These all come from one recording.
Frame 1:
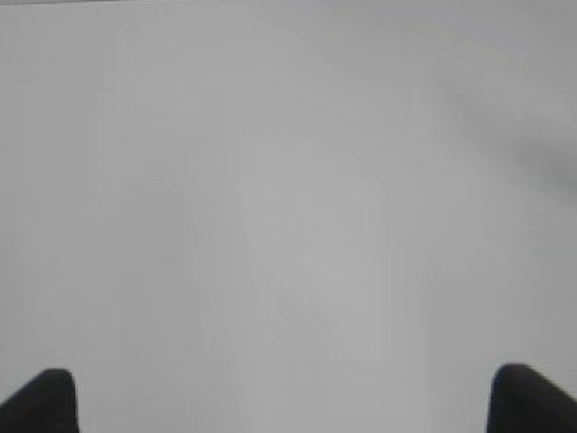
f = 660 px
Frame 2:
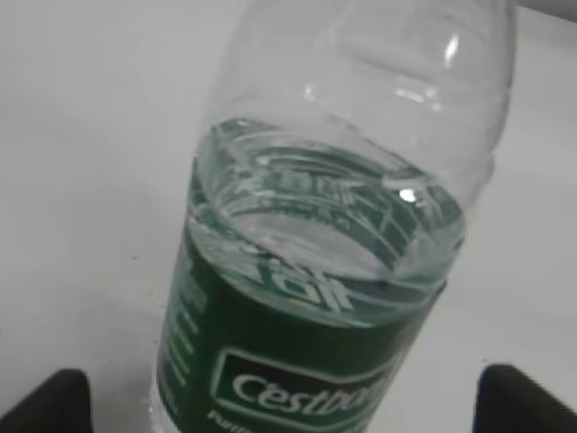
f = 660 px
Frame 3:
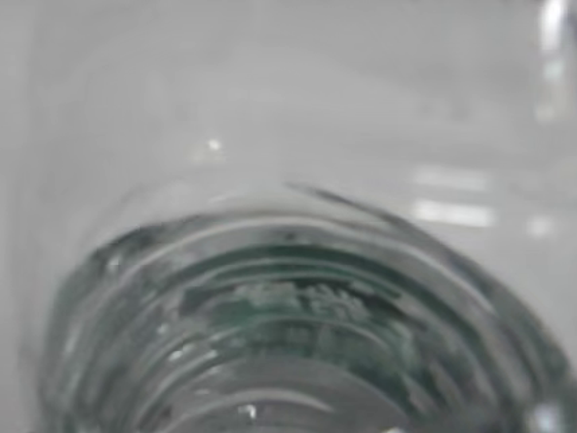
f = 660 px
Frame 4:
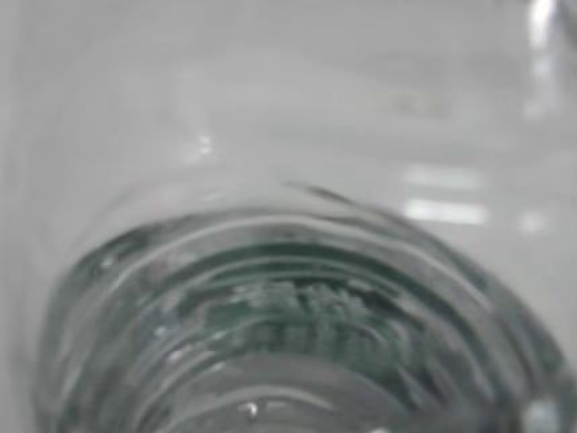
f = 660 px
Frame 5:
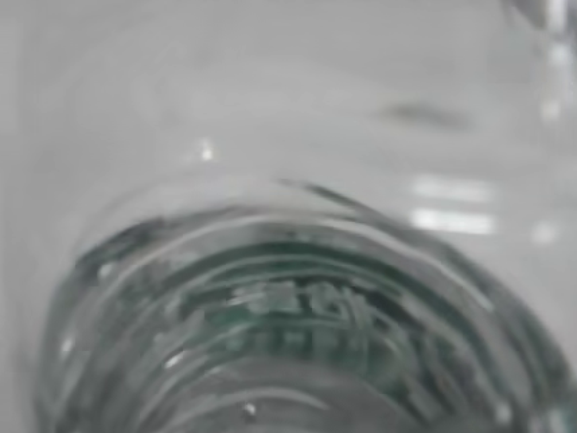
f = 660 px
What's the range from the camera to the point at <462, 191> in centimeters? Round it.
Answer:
28
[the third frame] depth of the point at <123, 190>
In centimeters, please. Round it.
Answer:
26
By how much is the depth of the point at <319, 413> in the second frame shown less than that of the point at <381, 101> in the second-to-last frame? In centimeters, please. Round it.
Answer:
20
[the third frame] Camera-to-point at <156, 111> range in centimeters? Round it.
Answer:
31
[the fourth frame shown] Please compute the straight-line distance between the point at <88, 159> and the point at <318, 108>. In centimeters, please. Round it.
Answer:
12
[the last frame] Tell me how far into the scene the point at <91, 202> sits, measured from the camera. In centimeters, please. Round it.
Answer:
25
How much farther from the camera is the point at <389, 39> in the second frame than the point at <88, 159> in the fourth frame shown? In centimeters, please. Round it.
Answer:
21
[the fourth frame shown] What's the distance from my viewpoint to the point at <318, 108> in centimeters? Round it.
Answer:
34
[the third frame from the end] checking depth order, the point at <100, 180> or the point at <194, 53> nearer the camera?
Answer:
point at <100, 180>
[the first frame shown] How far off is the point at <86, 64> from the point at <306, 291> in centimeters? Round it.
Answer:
35
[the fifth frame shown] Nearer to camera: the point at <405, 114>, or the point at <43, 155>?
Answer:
point at <43, 155>
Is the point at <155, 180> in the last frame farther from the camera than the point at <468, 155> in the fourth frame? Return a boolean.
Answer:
false
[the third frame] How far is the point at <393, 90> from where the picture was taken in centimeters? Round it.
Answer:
34
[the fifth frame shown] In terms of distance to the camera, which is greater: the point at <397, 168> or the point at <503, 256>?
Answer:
point at <397, 168>
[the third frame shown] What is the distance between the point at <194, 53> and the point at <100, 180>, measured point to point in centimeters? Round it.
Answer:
11
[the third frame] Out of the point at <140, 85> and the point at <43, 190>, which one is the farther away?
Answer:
point at <140, 85>
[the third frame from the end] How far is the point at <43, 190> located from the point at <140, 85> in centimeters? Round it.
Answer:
9
